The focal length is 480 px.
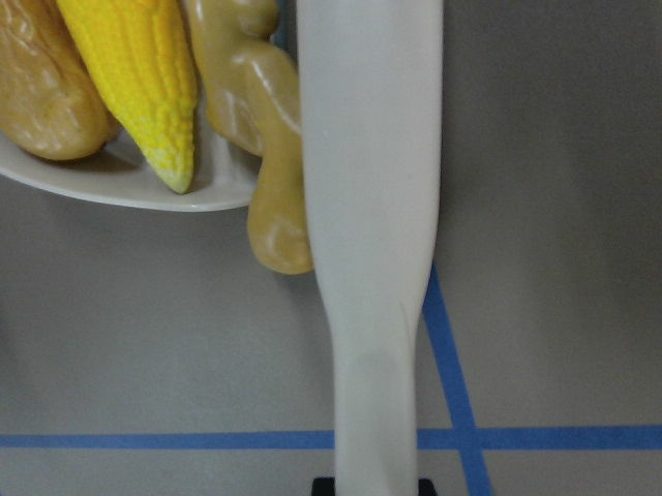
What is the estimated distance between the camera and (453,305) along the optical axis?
19.4 cm

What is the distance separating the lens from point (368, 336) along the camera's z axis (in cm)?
12.0

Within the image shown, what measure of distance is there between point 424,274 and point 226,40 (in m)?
0.107

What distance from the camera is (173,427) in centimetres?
28.0

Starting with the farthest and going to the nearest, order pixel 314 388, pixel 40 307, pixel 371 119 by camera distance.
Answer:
1. pixel 40 307
2. pixel 314 388
3. pixel 371 119

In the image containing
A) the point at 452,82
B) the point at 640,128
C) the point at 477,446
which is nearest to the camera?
the point at 640,128

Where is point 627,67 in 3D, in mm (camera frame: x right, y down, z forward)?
(95, -58, 153)

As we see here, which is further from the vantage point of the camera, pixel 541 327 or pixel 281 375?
pixel 281 375

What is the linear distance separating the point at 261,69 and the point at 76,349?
9.20 inches

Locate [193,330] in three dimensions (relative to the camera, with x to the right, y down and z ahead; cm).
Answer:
(-7.4, 4.5, 25.6)

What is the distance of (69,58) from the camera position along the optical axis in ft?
0.636

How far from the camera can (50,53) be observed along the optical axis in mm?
192

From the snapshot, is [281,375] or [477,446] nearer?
[477,446]

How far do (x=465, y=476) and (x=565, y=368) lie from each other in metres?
0.068

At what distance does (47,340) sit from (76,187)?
154mm

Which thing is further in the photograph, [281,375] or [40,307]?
[40,307]

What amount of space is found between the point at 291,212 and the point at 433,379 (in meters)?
0.100

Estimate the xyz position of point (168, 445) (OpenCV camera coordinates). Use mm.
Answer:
(-98, 120, 286)

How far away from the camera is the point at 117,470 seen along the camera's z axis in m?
0.312

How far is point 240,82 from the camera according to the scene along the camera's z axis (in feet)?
0.544

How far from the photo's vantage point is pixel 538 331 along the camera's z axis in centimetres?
18.3

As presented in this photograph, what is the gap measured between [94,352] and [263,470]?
0.418 ft

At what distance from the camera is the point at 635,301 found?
0.167 metres
